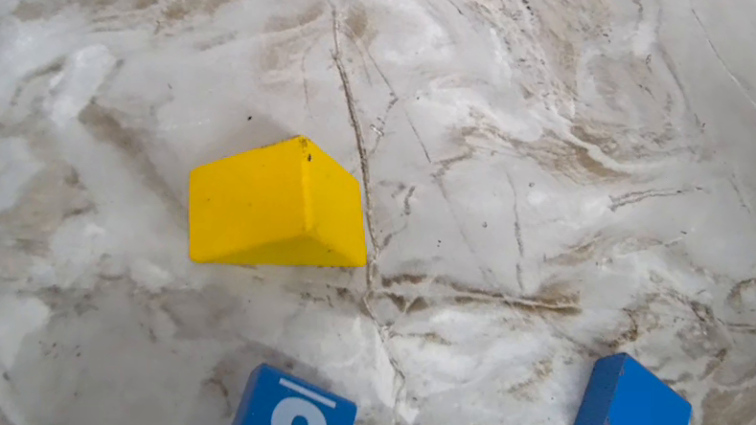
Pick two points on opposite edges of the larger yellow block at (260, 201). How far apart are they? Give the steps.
Actual span: about 5.4 cm
Edges: (189, 201), (361, 201)
Span in pixels = 361 - 189 = 172 px
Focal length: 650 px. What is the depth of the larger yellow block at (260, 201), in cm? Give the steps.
Distance from the camera = focal length * actual span / span in pixels = 650 * 5.4 / 172 = 20.4 cm
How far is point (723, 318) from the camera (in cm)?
26.2
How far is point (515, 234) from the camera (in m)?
0.241
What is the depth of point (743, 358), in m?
0.258
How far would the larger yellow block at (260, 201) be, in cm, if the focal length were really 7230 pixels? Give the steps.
Distance from the camera = focal length * actual span / span in pixels = 7230 * 5.4 / 172 = 227.0 cm
